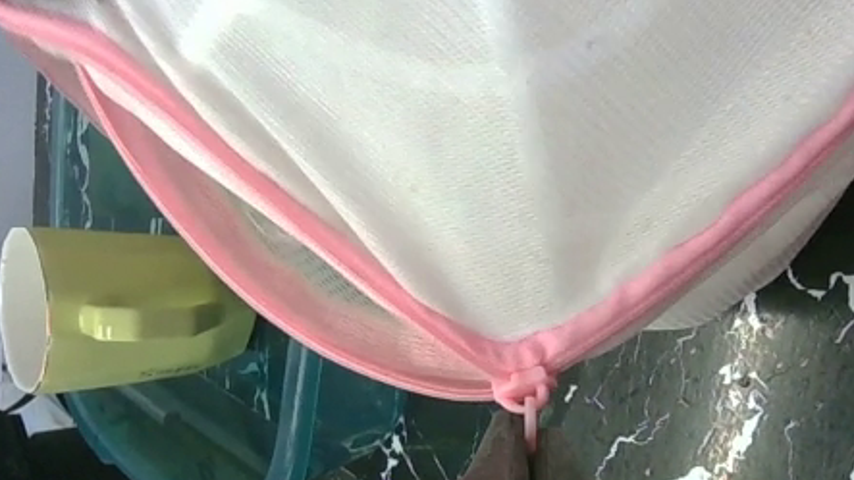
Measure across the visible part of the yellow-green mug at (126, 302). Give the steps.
Actual span ~ 7.6 cm
Endpoints: (126, 234), (126, 382)
Span in pixels = 382 - 234 = 148 px
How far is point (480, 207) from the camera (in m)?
0.12
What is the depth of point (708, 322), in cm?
26.5
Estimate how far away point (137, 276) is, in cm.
37.3
